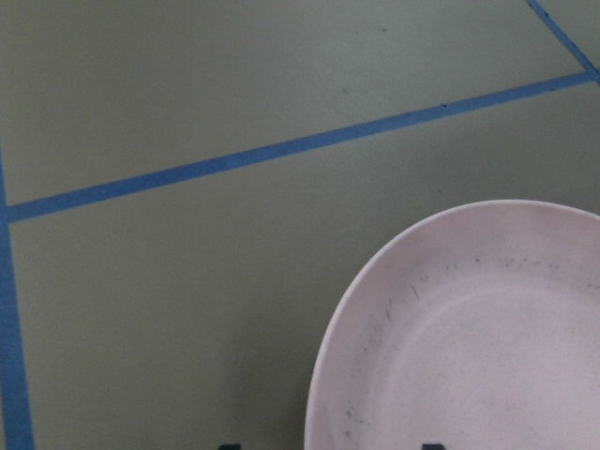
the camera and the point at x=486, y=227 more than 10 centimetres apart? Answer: Yes
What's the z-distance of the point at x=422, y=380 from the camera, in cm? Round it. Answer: About 20 centimetres
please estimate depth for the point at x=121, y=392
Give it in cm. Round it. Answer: About 19 centimetres
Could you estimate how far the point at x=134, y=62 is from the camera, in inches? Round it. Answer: About 11 inches
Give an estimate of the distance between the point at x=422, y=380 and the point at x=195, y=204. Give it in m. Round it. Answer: About 0.14 metres
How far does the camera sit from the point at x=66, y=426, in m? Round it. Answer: About 0.18 metres
